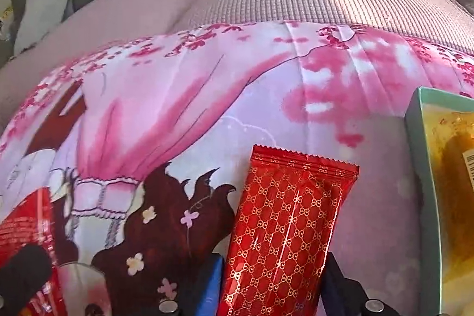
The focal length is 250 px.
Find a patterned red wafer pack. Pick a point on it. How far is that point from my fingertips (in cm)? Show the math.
Where the fingertips would meet: at (269, 262), depth ≈ 12.9 cm
Patterned red wafer pack: at (293, 193), depth ≈ 11.7 cm
Forward = object depth − fingertip depth = 11.7 − 12.9 = -1.2 cm
Right of the fingertips ≈ 1.1 cm
Down from the fingertips ≈ -3.6 cm
Total distance = √(forward² + right² + down²) = √((-1.2)² + 1.1² + (-3.6)²) = 4.0 cm
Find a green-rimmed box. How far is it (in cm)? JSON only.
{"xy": [424, 96], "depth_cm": 13.0}
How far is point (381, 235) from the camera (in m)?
0.123
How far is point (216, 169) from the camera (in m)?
0.151
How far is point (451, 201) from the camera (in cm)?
9.8
